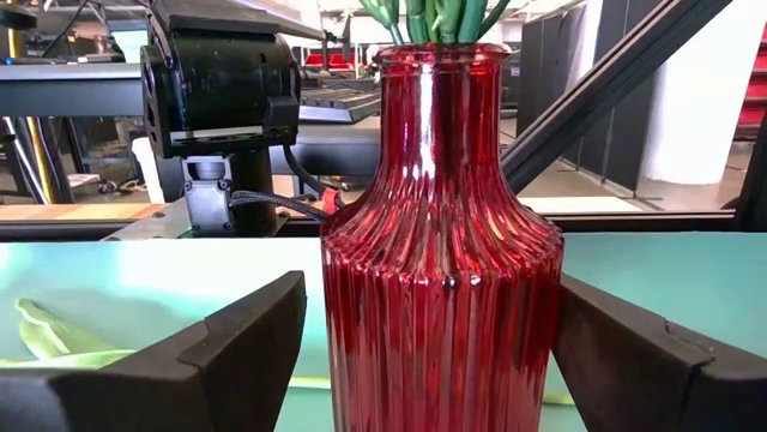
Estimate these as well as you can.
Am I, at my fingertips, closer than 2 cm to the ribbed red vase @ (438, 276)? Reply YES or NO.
NO
